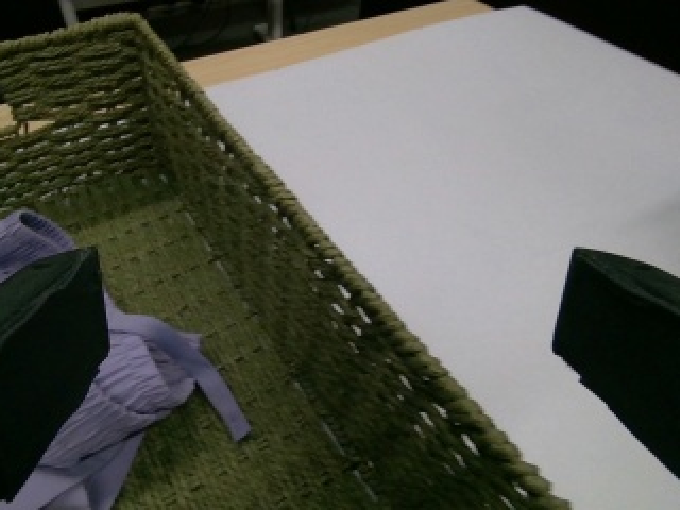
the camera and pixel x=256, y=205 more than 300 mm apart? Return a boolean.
false
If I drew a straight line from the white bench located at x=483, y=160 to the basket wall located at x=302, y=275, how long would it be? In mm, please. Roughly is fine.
around 280 mm
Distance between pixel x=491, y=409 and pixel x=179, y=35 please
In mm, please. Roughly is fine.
around 1971 mm
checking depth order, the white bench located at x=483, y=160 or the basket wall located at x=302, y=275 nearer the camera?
the basket wall
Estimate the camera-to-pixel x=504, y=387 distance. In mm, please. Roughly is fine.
around 273 mm
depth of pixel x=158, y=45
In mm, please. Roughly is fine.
around 253 mm
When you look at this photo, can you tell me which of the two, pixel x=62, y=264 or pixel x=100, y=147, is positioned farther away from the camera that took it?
pixel x=100, y=147
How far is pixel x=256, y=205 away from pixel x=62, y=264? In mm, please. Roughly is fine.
around 131 mm
